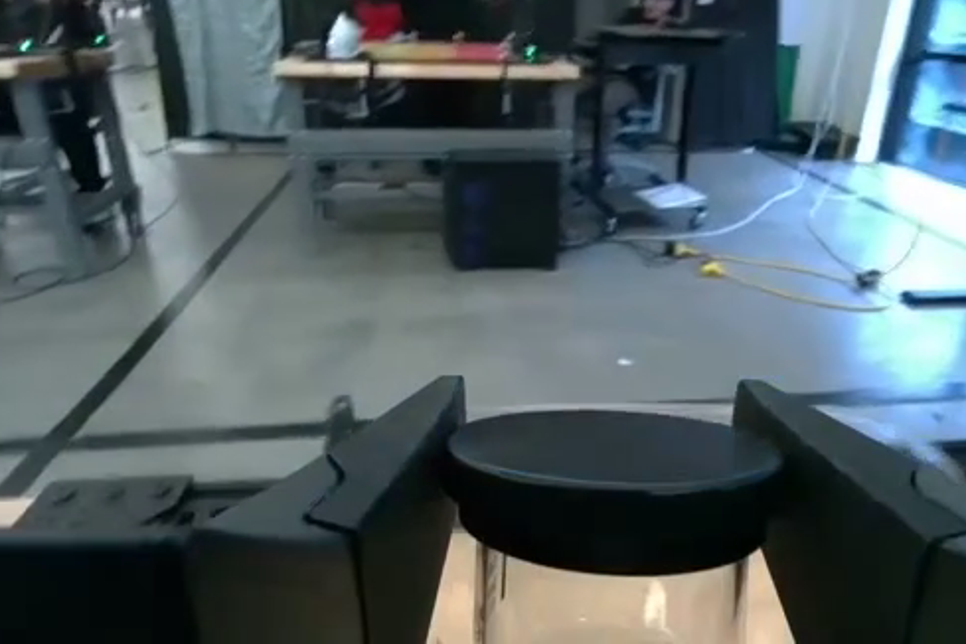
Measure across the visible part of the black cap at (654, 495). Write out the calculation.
Physical size ≈ 4.1 cm
Opposite edges: (447, 481), (774, 504)
Apparent size = √((774 − 447)² + (504 − 481)²) = 328 px
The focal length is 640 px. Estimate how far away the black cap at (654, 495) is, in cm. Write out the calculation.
Depth = focal length × physical size ÷ apparent size = 640 × 4.1 ÷ 328 = 8.0 cm
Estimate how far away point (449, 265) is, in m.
2.79
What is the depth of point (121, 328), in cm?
220.3
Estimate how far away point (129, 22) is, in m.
4.50
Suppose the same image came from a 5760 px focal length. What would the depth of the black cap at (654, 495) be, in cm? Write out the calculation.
Depth = focal length × physical size ÷ apparent size = 5760 × 4.1 ÷ 328 = 72.0 cm
